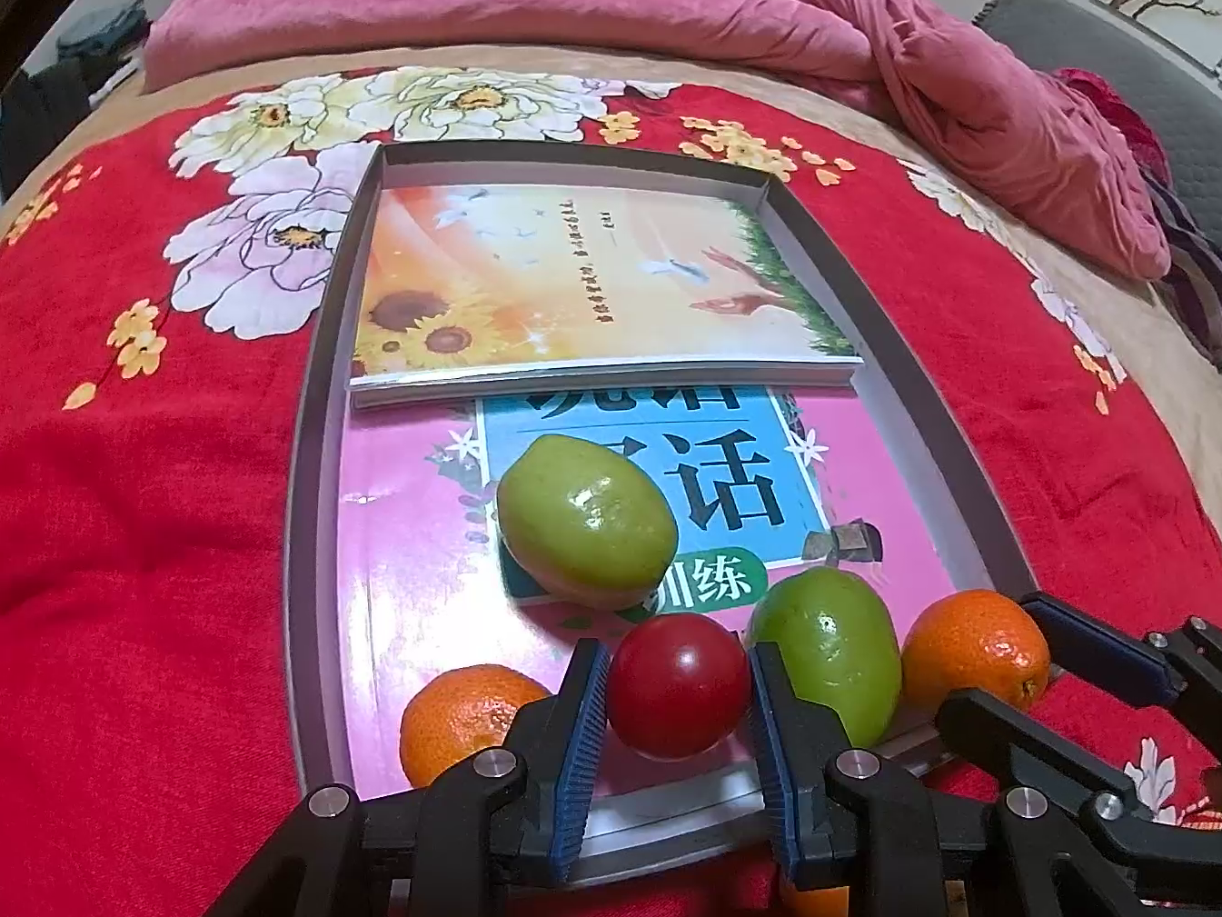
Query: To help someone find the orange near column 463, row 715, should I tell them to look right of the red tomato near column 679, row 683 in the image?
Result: no
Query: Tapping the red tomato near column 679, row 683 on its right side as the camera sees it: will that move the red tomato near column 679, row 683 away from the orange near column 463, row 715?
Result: no
